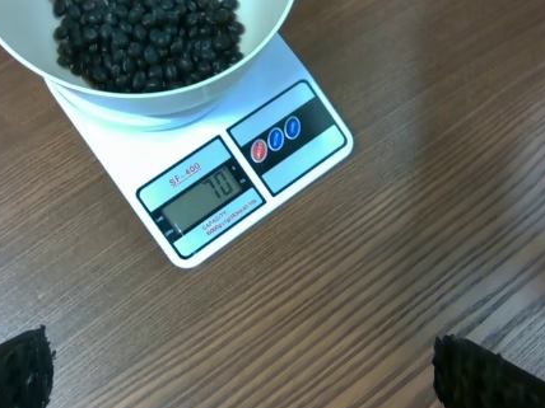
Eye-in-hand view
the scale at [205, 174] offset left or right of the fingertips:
Left: 3.1 cm.
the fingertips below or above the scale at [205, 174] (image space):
Below.
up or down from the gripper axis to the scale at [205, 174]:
Down.
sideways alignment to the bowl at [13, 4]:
Left: 12.9 cm.
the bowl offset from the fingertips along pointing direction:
17.5 cm.
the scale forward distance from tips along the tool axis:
18.4 cm.
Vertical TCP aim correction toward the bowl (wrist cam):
Up.
